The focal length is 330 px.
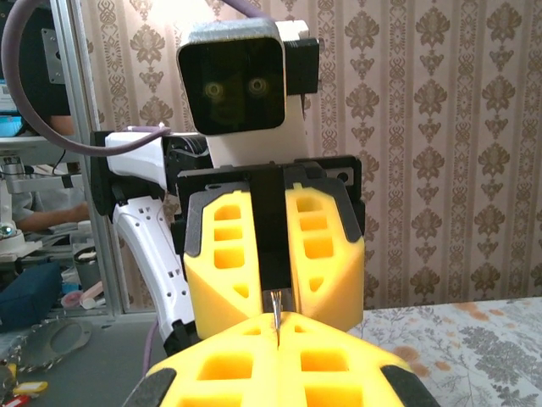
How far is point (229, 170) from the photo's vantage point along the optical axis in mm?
163

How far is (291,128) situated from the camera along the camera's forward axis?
0.17 meters

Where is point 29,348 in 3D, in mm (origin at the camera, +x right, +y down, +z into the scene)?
(-460, 272, 616)

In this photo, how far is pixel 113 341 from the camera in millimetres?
636

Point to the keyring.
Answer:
(275, 307)

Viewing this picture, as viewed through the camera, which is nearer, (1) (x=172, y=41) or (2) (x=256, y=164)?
(2) (x=256, y=164)

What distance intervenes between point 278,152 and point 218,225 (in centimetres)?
6.3

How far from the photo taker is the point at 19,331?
2.218 feet

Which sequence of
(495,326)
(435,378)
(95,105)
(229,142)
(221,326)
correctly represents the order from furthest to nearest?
(95,105) → (495,326) → (435,378) → (229,142) → (221,326)

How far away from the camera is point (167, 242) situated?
1.499 ft

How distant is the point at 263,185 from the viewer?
0.529ft

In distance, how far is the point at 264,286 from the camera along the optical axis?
0.17 metres

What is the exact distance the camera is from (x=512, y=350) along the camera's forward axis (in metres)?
0.54

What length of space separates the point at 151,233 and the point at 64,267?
766 millimetres

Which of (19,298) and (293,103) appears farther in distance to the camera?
(19,298)

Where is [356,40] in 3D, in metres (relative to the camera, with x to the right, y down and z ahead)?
(0.166, -0.323, 0.652)

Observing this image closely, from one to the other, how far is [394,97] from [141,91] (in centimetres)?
51.4

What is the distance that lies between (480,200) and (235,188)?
746 mm
